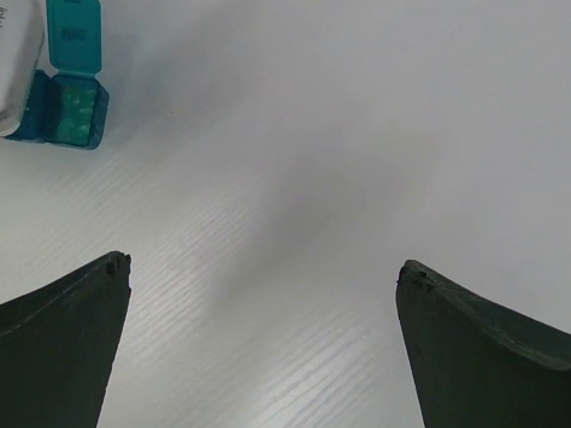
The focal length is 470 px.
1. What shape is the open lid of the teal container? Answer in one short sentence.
The lid is roughly rectangular with rounded corners.
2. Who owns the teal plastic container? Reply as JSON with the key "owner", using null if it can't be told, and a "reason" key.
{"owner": null, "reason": "The photo does not show who owns the container."}
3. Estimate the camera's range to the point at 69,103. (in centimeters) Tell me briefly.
Close to 25.7cm.
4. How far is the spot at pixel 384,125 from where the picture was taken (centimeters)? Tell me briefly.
Maybe 29.9cm.
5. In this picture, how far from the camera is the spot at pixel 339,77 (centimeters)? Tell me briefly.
That's 29.9cm.
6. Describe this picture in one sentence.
Two dark gripper fingers reach in over a mostly bare, pale surface, with an open teal plastic container and part of a white object in the upper left corner.
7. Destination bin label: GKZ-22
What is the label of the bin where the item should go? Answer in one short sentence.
The destination bin label is GKZ-22.
